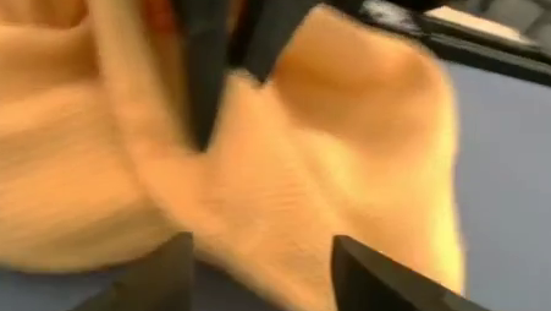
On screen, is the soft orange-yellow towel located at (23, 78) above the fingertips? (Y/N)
Y
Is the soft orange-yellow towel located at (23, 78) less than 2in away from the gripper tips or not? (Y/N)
N
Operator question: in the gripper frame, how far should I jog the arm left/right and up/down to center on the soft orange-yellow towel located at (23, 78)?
3.2in left and 1.6in up
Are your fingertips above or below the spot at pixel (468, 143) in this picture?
below
